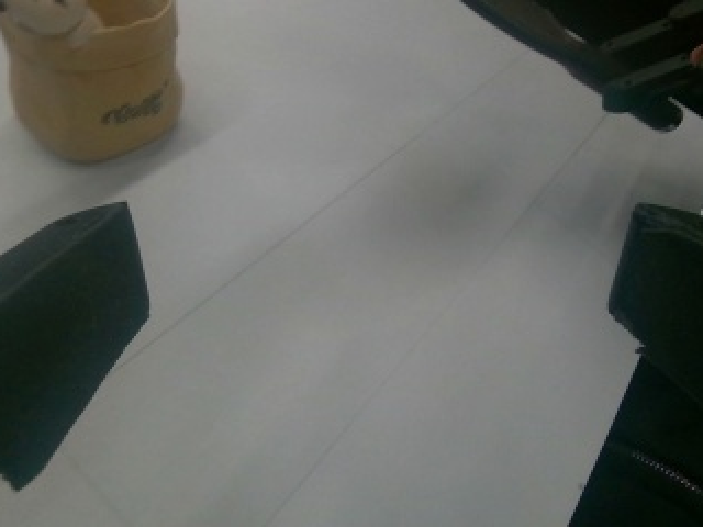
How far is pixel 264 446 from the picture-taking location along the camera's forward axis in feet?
0.68

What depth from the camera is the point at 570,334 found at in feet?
0.94

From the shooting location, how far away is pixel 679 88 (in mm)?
253

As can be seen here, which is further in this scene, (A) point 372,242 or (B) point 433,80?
(B) point 433,80

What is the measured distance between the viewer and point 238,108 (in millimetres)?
307

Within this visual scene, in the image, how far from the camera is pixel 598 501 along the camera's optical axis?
0.24 m

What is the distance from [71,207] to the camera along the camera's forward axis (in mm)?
241

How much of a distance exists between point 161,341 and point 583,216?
29.5 cm

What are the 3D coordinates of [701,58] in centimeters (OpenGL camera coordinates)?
(19.6, 11.5, -26.7)

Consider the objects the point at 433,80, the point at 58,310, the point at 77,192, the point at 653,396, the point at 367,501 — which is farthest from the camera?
the point at 433,80

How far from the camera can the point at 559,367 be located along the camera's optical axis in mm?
273

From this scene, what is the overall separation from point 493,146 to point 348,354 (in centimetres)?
20.8

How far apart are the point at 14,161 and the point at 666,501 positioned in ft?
1.28

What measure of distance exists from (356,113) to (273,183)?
9.3 cm

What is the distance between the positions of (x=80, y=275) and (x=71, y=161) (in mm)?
223

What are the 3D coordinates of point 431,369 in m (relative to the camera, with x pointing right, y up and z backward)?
(0.042, -0.056, -0.250)

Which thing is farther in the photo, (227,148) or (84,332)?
(227,148)

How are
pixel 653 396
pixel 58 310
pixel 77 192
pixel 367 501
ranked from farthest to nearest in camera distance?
pixel 653 396 → pixel 77 192 → pixel 367 501 → pixel 58 310

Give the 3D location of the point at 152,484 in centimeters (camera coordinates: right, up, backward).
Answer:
(-8.0, -8.9, -18.9)

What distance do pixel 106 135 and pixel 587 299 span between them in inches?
11.72

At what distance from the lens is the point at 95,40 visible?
0.658 ft

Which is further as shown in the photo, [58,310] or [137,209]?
[137,209]

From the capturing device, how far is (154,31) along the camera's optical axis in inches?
8.64
